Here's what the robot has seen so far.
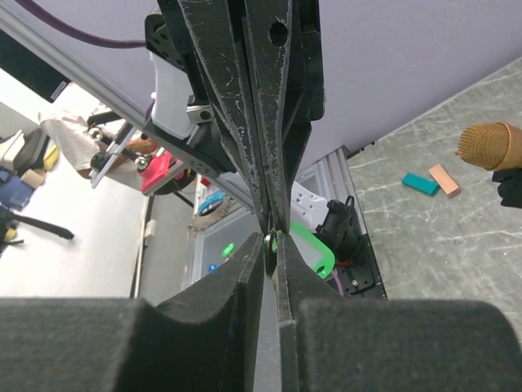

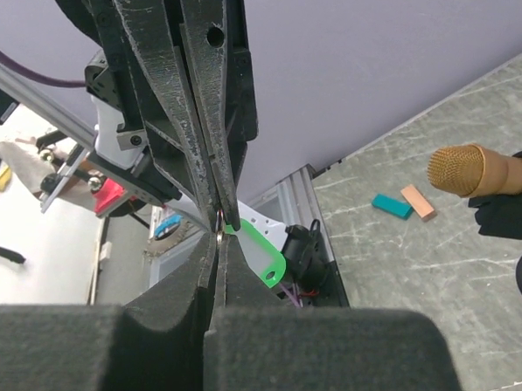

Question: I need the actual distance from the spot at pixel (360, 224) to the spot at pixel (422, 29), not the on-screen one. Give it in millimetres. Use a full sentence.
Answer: Taking depth into account, the spot at pixel (360, 224) and the spot at pixel (422, 29) are 384 mm apart.

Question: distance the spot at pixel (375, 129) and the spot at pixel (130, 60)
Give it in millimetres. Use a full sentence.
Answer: Measured point to point, the spot at pixel (375, 129) and the spot at pixel (130, 60) are 775 mm apart.

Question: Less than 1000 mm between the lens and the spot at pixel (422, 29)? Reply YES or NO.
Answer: YES

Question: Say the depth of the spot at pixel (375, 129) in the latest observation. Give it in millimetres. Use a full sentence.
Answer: The camera sees the spot at pixel (375, 129) in the latest observation at a depth of 877 mm.

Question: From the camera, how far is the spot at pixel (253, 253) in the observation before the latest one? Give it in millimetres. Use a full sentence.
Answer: The distance from the camera to the spot at pixel (253, 253) in the observation before the latest one is 117 mm.

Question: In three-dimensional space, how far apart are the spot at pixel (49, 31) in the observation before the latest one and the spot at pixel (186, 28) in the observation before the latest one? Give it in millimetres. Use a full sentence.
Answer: The direct distance between the spot at pixel (49, 31) in the observation before the latest one and the spot at pixel (186, 28) in the observation before the latest one works out to 652 mm.

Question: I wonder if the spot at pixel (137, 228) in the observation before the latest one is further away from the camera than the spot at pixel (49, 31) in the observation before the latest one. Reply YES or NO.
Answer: YES

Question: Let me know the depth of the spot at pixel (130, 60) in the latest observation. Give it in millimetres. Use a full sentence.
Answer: Measured from the camera, the spot at pixel (130, 60) in the latest observation is 177 mm away.

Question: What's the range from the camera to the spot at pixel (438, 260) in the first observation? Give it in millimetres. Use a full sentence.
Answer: In camera coordinates, the spot at pixel (438, 260) in the first observation has a depth of 599 mm.

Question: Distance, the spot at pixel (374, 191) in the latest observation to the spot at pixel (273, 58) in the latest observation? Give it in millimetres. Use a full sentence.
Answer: The estimated distance from the spot at pixel (273, 58) in the latest observation to the spot at pixel (374, 191) in the latest observation is 329 mm.

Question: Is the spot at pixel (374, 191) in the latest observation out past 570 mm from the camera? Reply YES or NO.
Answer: YES

